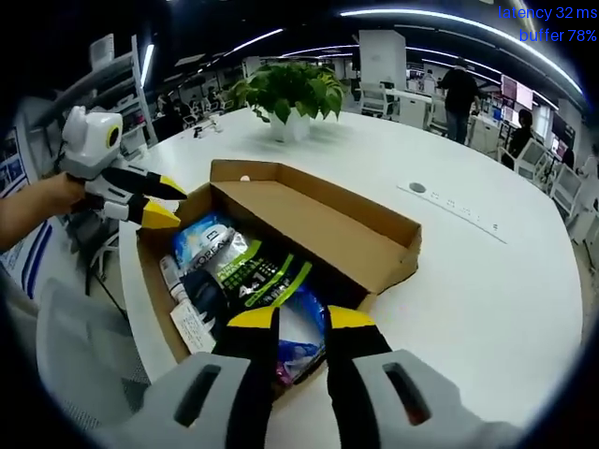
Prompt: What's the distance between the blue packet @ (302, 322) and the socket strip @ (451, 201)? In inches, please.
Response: 15.6

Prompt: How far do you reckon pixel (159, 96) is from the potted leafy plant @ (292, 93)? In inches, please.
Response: 260.6

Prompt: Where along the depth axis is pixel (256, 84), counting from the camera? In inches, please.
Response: 18.9

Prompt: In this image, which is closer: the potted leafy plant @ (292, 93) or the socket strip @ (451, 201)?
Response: socket strip

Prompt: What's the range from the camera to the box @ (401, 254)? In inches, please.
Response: 8.8

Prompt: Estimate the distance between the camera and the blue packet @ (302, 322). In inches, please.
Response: 6.7

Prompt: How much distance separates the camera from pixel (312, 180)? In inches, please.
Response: 13.8

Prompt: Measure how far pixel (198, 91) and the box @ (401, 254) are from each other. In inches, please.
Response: 278.1

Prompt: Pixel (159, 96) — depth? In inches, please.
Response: 158.8

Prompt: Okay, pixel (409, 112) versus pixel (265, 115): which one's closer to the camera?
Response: pixel (265, 115)

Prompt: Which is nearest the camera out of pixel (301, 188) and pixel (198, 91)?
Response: pixel (301, 188)

